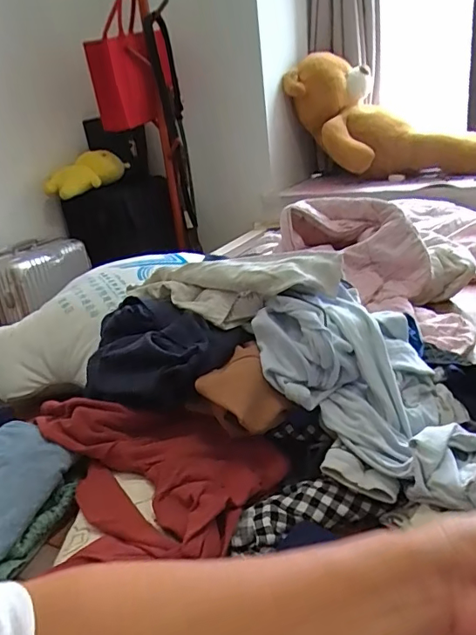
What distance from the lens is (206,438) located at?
0.633m

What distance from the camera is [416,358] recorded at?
2.184ft

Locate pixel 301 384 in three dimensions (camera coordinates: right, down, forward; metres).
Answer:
(0.079, 0.084, 0.614)

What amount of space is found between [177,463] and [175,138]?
50.47 inches

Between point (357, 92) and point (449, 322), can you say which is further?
point (357, 92)

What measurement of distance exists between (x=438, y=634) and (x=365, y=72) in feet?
5.983

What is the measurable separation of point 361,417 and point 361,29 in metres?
1.632

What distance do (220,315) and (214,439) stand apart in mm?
166

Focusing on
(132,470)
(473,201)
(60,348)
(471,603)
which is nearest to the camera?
(471,603)

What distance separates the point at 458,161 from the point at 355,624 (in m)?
1.783

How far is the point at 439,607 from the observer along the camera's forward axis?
26.0 cm

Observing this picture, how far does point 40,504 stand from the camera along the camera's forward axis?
570 mm

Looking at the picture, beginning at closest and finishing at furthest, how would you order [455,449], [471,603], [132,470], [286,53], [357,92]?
[471,603]
[455,449]
[132,470]
[357,92]
[286,53]

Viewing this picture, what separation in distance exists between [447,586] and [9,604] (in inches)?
8.84

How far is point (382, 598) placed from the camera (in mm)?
259

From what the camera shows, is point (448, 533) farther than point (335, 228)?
No

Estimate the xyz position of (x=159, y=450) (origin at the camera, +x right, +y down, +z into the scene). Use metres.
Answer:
(-0.098, 0.166, 0.611)

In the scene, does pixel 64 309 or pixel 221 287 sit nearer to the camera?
pixel 221 287

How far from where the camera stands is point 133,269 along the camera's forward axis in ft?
3.033

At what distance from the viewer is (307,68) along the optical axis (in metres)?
1.691

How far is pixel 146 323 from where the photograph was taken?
69.1 cm

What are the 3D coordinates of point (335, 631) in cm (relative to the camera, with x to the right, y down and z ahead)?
(5.0, 16.0, 24.9)

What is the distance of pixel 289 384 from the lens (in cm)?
60.3
